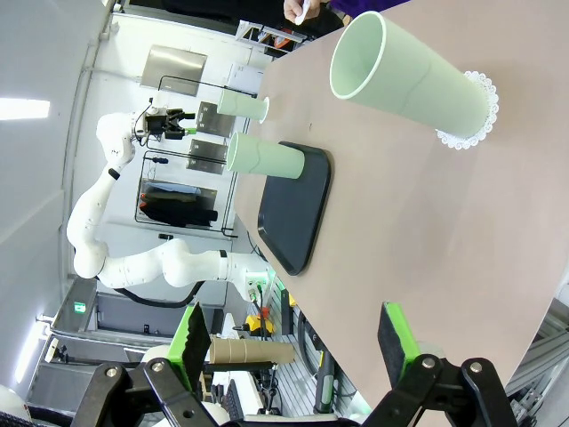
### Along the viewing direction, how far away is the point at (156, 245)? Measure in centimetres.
approx. 437.1 centimetres

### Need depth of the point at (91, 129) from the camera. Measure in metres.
approx. 3.694 metres

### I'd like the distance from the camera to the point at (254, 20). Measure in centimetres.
approx. 218.6 centimetres

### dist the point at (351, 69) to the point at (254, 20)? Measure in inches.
approx. 94.7 inches

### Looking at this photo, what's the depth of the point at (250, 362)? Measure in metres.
approx. 0.865 metres

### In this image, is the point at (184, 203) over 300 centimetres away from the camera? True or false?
true

